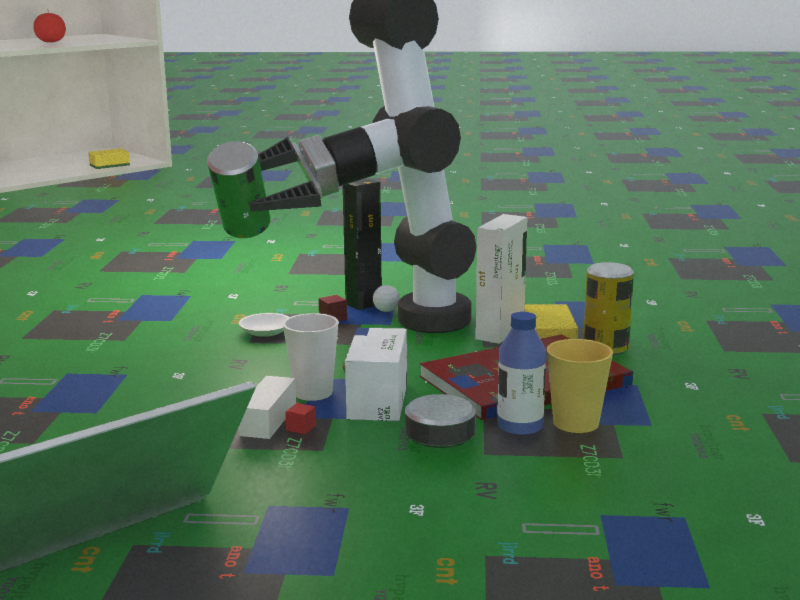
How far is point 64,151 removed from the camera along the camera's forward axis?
2.978 metres

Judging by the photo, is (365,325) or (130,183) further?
(130,183)

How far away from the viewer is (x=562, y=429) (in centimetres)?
130.0

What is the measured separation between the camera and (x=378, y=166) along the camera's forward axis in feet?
4.764

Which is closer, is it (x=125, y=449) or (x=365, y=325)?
(x=125, y=449)

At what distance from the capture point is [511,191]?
8.335ft

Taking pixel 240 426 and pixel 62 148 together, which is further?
pixel 62 148

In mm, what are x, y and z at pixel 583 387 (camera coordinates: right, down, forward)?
(217, 104, 1266)

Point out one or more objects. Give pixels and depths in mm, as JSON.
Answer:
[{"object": "can", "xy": [609, 305], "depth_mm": 1505}, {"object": "cup", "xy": [311, 353], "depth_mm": 1361}]

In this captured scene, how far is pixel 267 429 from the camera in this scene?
128.0 cm

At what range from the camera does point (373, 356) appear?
1320 mm

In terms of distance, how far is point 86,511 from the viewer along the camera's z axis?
1.019m

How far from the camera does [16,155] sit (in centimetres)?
289.1

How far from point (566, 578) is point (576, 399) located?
12.37 inches

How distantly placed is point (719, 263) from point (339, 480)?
3.453 feet

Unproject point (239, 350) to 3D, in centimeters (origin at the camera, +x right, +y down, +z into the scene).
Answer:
(-23.5, 7.4, 156.3)

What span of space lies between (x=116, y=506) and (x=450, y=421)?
396 millimetres

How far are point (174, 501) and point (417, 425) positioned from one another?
0.299 m
